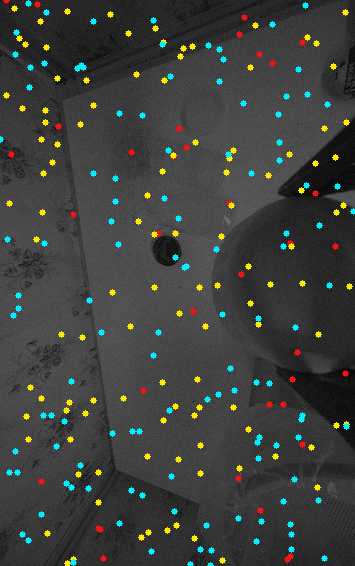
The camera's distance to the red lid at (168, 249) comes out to 43.8 centimetres.
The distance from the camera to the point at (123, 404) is 60.6 centimetres.
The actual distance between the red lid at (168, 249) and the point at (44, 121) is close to 40.5 centimetres.
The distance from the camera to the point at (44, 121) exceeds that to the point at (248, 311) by 38.4 centimetres.
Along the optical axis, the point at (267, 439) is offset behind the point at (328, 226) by 10.4 centimetres.
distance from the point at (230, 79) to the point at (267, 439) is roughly 51.6 centimetres
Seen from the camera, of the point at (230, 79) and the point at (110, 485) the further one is the point at (110, 485).
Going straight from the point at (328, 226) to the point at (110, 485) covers 97.9 centimetres.
